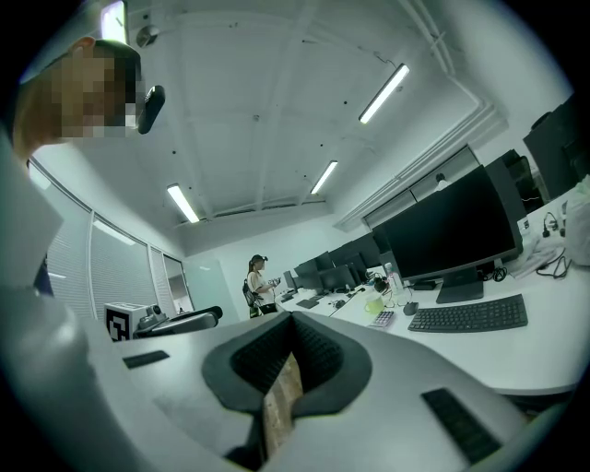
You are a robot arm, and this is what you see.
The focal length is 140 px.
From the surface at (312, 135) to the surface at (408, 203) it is 2891mm.
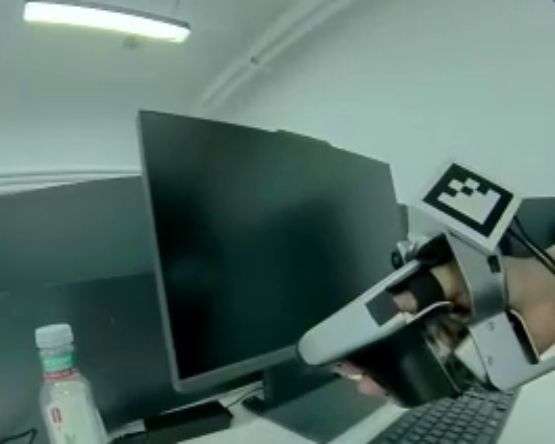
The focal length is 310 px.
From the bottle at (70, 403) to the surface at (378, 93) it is 2641mm.
